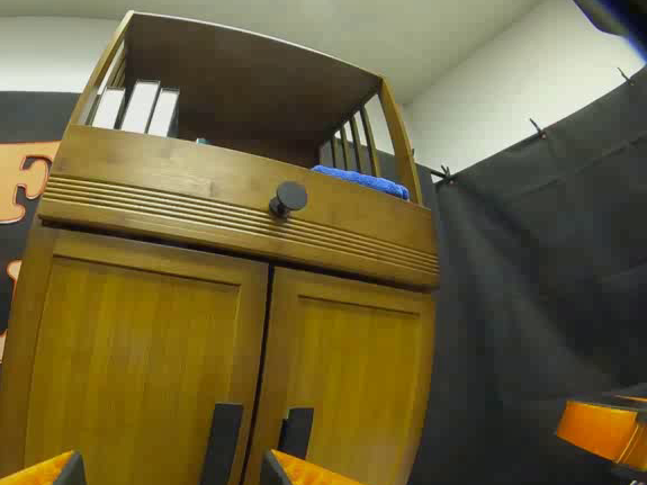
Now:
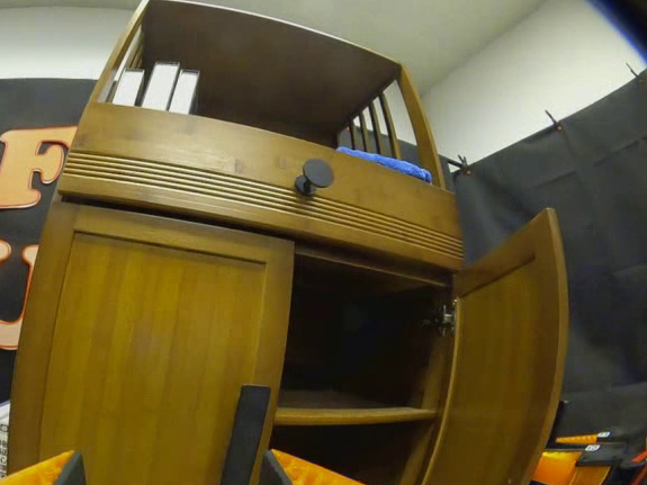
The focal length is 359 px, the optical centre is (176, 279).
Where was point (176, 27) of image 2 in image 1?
[158, 43]
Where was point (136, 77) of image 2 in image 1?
[117, 96]
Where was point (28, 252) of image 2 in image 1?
[12, 268]
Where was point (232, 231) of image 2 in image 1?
[207, 254]
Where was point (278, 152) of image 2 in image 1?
[254, 174]
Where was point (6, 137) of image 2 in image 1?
out of view
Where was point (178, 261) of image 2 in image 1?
[154, 284]
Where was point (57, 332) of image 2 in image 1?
[39, 351]
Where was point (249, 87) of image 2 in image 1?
[230, 102]
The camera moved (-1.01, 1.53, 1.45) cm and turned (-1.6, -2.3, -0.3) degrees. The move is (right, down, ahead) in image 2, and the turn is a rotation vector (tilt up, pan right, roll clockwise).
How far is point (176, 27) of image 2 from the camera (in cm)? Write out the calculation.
In image 1: (158, 43)
Lens distortion: too large to triangulate
Depth ≈ 59.1 cm
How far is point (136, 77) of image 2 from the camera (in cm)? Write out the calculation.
In image 1: (117, 96)
Lens distortion: too large to triangulate
Depth ≈ 53.0 cm
